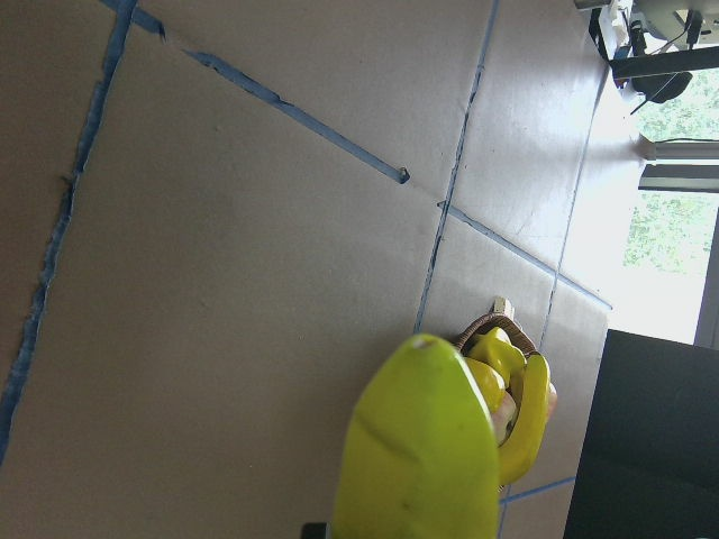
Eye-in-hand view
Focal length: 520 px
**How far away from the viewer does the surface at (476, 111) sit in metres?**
0.637 m

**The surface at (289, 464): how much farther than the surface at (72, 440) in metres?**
0.150 m

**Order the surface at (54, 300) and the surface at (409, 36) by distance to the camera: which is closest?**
The surface at (54, 300)

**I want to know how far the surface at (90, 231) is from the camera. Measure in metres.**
0.314 m

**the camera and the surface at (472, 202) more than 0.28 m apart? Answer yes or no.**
Yes

